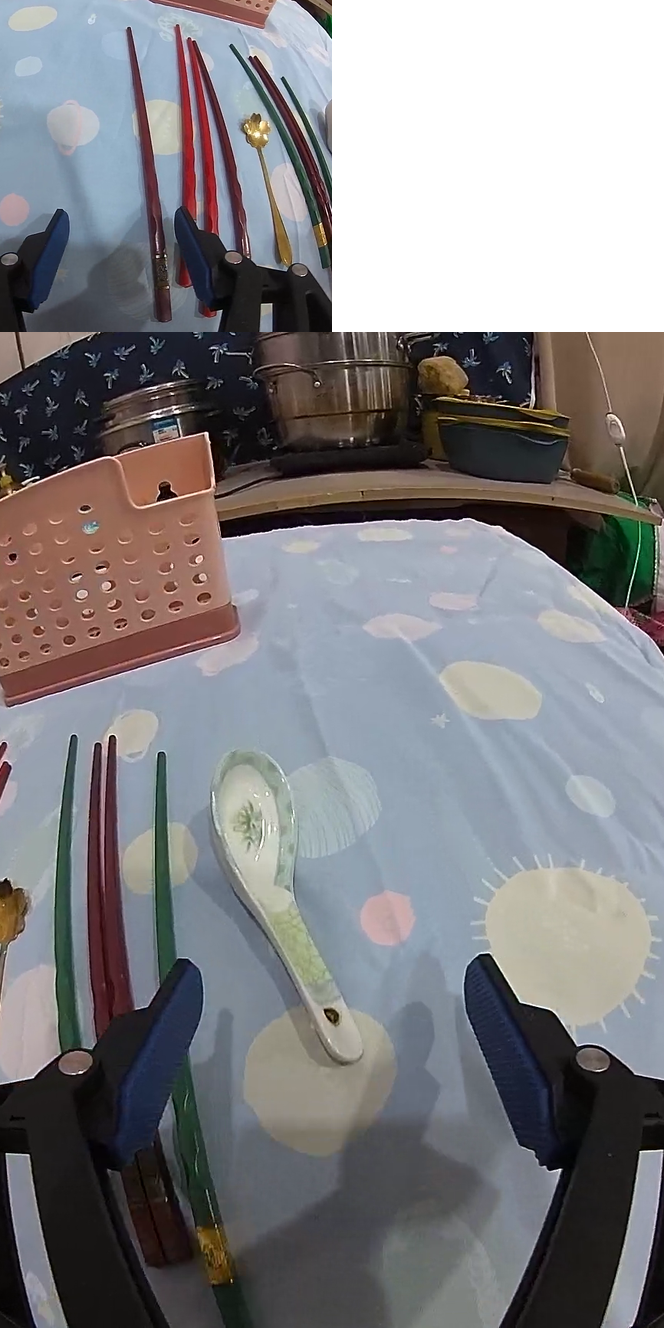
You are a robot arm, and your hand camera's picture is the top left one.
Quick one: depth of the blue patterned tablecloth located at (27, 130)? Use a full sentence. From where the picture was taken, the blue patterned tablecloth located at (27, 130) is about 5.3 in away.
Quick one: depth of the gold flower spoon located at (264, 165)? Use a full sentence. From where the picture was taken, the gold flower spoon located at (264, 165) is about 6.9 in away.
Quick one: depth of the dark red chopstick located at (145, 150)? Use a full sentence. From where the picture was taken, the dark red chopstick located at (145, 150) is about 5.9 in away.
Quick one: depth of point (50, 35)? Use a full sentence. From where the picture was taken, point (50, 35) is about 6.8 in away.
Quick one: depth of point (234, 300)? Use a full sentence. From where the picture was taken, point (234, 300) is about 2.3 in away.
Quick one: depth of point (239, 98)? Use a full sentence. From where the picture was taken, point (239, 98) is about 7.9 in away.
